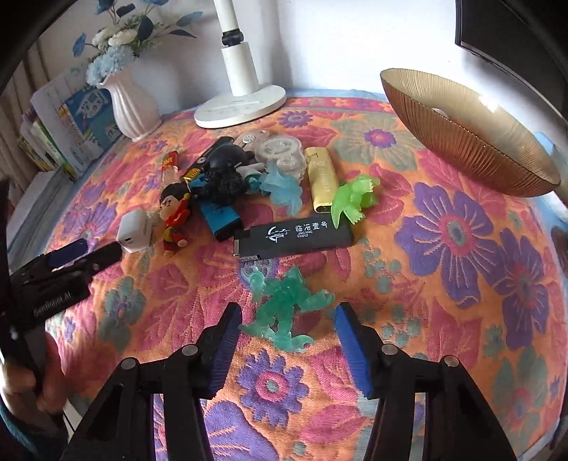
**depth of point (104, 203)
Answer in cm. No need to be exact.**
23 cm

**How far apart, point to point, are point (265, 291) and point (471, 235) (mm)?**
175 mm

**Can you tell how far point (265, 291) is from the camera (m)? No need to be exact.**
0.13 m

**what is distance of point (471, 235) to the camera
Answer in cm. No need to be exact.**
14 cm

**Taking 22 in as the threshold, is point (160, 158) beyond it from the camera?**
No

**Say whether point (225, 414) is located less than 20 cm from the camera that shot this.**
Yes

